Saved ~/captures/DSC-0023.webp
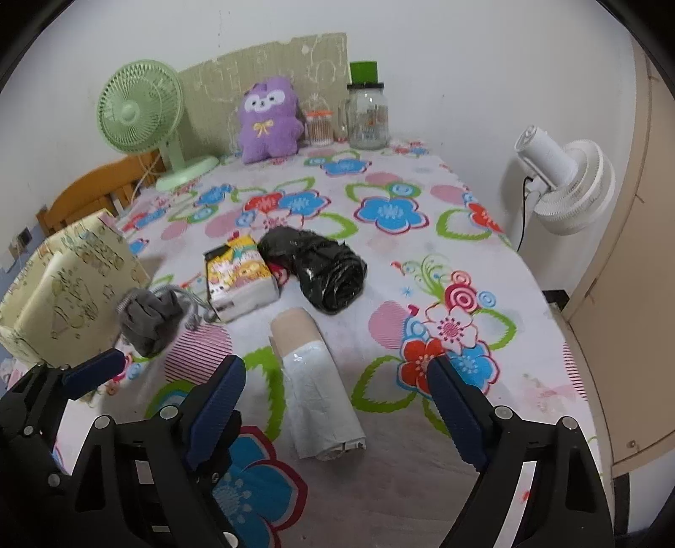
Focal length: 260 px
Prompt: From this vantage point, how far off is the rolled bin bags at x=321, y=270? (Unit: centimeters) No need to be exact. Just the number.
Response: 17

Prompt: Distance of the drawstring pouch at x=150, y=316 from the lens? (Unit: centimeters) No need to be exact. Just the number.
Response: 16

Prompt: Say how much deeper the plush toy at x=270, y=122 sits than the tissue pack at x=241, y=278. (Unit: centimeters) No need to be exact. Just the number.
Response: 25

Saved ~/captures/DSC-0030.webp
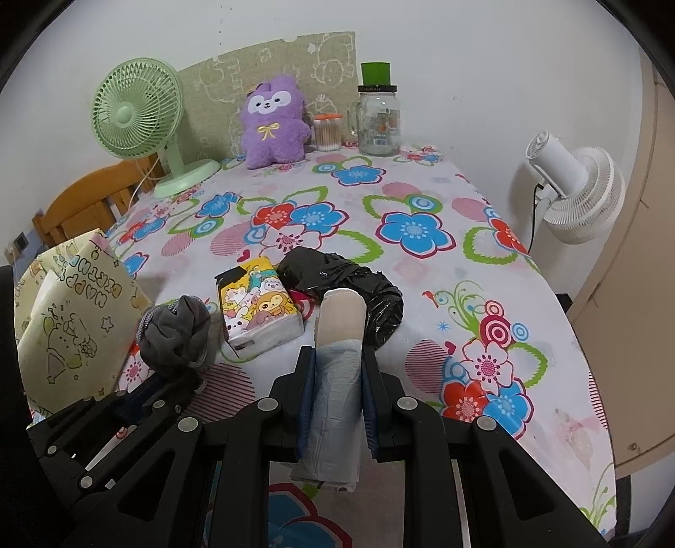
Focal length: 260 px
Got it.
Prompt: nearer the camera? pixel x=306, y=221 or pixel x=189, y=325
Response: pixel x=189, y=325

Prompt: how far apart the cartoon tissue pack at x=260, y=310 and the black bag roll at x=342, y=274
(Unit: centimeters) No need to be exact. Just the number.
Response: 6

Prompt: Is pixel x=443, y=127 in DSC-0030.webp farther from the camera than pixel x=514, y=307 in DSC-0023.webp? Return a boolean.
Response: True

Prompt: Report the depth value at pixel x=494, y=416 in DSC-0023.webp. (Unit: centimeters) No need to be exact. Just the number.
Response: 6

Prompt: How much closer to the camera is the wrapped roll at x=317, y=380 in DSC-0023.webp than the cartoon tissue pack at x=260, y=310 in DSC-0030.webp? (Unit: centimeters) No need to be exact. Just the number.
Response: 3

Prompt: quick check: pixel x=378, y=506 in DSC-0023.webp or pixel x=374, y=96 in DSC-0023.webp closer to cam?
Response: pixel x=378, y=506 in DSC-0023.webp

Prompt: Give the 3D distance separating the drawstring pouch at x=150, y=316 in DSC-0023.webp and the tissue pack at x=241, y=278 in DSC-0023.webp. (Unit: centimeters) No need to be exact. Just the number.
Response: 8

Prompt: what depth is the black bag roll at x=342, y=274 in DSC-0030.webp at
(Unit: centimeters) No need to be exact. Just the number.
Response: 17

